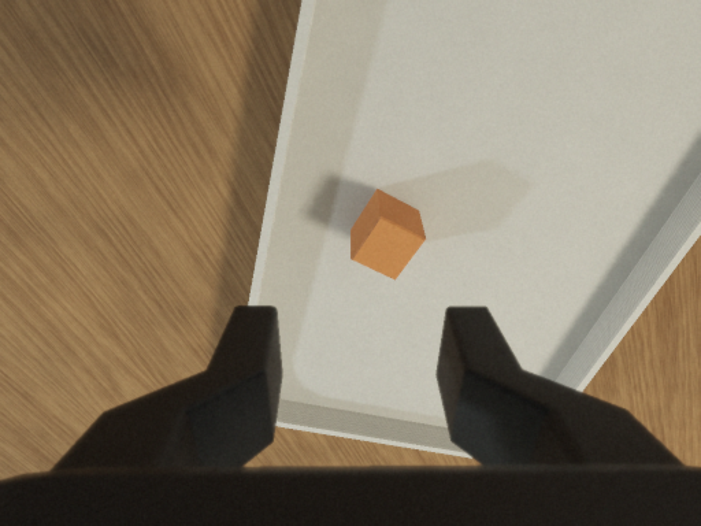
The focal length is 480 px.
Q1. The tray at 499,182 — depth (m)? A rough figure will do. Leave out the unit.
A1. 0.21

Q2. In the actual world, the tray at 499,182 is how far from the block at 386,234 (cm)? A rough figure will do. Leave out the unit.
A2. 6

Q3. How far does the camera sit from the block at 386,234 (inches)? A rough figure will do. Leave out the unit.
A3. 8

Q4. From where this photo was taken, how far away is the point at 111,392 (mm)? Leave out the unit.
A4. 291

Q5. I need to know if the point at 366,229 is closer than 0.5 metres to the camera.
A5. Yep.

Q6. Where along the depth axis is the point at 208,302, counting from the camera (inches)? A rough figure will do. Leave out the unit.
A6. 10

